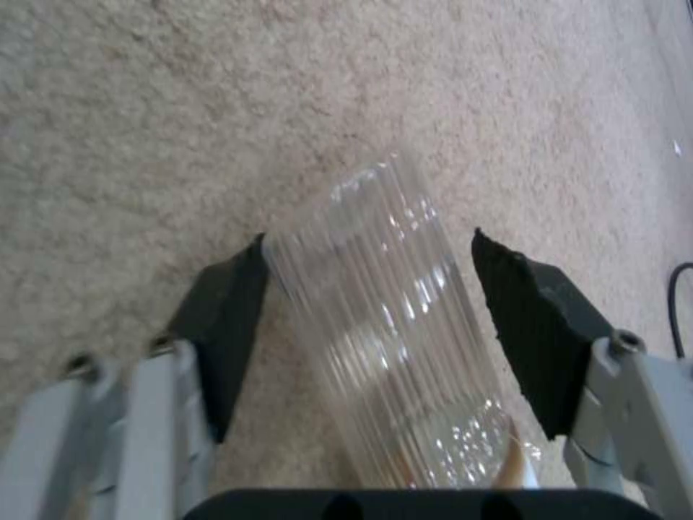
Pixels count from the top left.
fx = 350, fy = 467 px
The range from the camera to the spot at pixel column 63, row 315 is 3.5in.
Between the spot at pixel column 63, row 315 and the spot at pixel column 111, row 206, the distance is 1.0in.
Between the spot at pixel column 650, row 89 and the spot at pixel column 267, row 277, the one closer to the camera is the spot at pixel column 267, row 277.
